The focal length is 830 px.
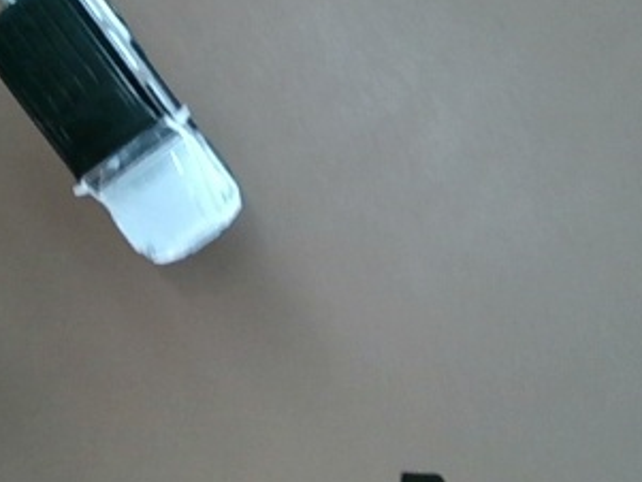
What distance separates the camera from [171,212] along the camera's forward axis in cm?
32.4

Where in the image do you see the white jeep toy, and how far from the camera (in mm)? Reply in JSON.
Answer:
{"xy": [111, 111], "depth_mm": 304}

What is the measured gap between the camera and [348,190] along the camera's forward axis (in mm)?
369

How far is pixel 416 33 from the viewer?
35.9 centimetres

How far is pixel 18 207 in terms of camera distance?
35.5 cm

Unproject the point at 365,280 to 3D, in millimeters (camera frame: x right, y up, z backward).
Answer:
(19, -17, -377)

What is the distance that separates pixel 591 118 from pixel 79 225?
9.06 inches

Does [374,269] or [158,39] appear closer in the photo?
[158,39]

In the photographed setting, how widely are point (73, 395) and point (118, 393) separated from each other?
2.1cm

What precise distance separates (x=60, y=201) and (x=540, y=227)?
8.41 inches

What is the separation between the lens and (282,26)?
13.88 inches

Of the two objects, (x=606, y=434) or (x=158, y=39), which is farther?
(x=606, y=434)

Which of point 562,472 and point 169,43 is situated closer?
point 169,43

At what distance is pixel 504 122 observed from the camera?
0.370 metres

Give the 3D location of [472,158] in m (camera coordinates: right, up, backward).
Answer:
(0.066, 0.037, -0.372)

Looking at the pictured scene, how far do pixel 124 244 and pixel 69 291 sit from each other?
0.110 ft

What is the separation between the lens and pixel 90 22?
0.979ft

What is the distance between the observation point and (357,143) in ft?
1.199
